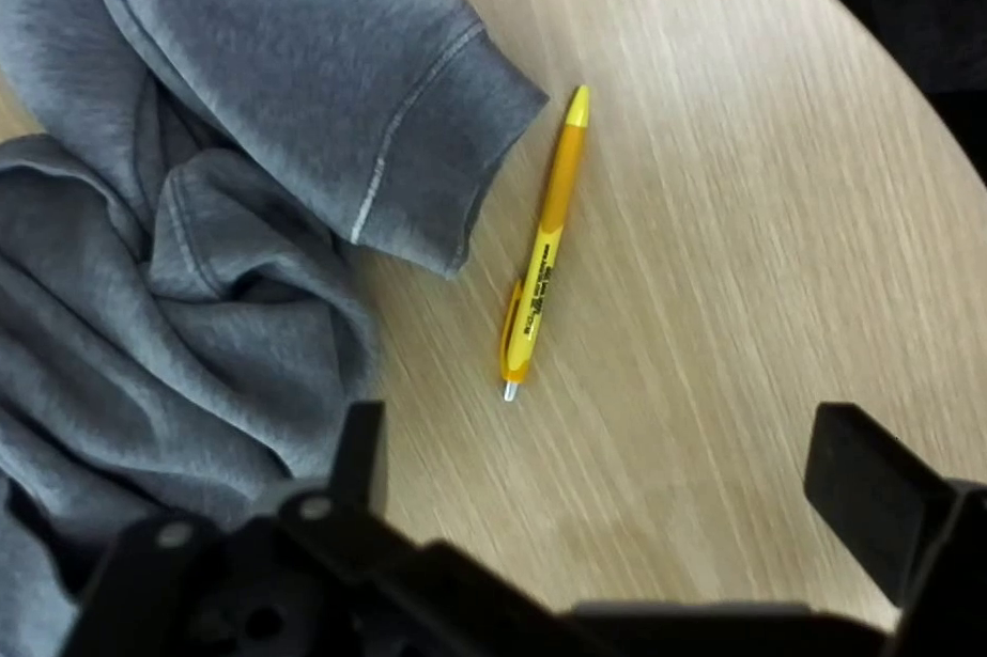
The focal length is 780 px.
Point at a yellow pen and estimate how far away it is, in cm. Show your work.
Pixel: (529, 291)
Opposite edges: (503, 398), (581, 86)
Span in pixels = sqrt((581 - 503)^2 + (398 - 86)^2) = 322 px
Real span ≈ 13.7 cm
Distance from the camera = focal length * real span / span in pixels = 780 * 13.7 / 322 = 33.2 cm
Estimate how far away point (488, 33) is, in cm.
30.8
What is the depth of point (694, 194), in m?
0.332
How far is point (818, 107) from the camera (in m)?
0.319
